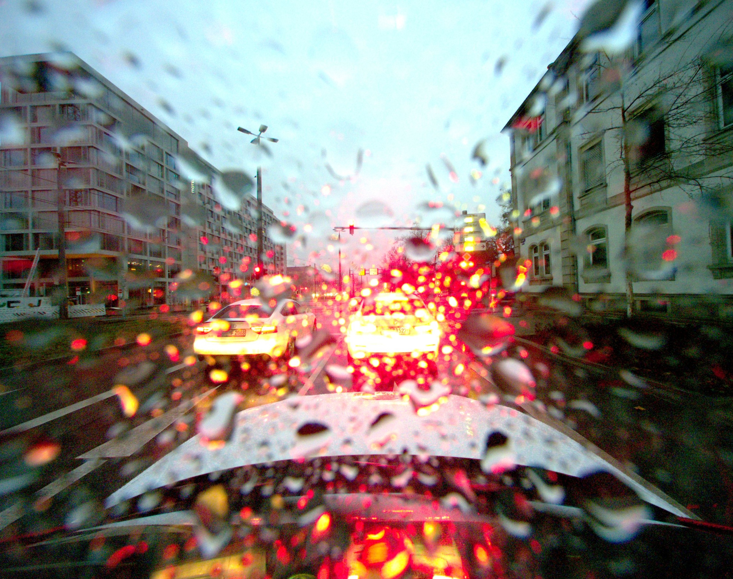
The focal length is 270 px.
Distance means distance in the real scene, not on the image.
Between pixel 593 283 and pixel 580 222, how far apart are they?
290 centimetres

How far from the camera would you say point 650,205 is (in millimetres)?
9475

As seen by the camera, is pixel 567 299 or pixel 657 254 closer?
pixel 657 254

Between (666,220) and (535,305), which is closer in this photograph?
(666,220)

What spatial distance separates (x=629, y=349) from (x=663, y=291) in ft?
20.7

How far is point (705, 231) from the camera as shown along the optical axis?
7977mm

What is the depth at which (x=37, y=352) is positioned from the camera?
7042 millimetres

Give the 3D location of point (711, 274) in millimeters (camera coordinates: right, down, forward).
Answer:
(9731, -392, 7860)

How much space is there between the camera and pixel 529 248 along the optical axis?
1691 cm

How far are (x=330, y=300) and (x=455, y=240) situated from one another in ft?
98.1

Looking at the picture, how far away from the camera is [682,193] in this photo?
8.53 meters

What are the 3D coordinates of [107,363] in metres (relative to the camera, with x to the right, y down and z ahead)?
(-5.89, 1.66, 6.11)

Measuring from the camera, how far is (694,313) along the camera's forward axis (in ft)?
27.2

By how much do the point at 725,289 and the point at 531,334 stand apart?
5.14m

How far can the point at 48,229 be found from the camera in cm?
4033

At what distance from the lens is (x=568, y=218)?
521 inches

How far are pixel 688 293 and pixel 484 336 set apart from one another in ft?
20.6

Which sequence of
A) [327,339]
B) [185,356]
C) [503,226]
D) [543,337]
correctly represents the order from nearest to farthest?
1. [327,339]
2. [185,356]
3. [543,337]
4. [503,226]

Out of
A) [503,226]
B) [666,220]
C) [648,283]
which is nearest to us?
[666,220]

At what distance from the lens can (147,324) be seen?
14.2m

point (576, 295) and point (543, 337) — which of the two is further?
point (576, 295)

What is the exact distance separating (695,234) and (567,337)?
6156 millimetres

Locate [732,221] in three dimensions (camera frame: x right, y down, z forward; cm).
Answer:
(1000, -181, 761)
